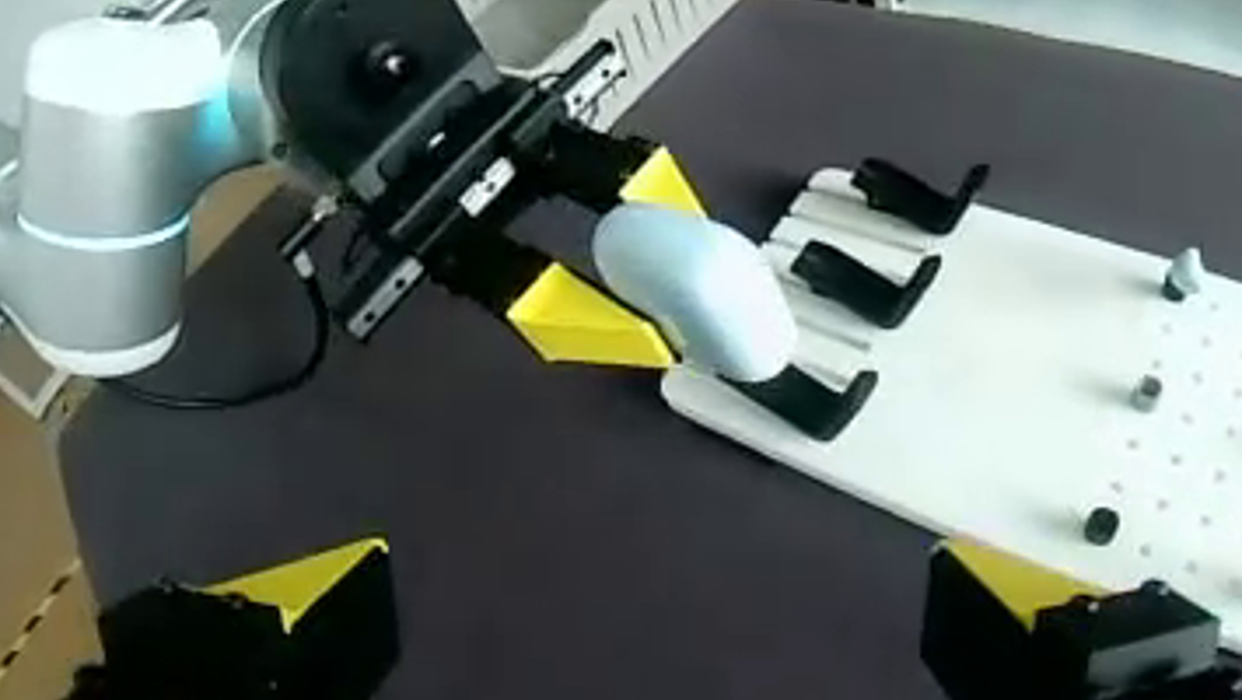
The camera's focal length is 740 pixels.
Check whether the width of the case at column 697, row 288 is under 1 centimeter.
No
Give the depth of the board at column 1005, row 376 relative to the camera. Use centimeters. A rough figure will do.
Somewhere near 28 centimeters.
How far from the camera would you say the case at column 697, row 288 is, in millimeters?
Roughly 166 millimeters from the viewpoint.
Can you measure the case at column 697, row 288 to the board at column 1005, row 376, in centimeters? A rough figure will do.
roughly 18 centimeters
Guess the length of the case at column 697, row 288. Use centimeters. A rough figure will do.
6 centimeters end to end.
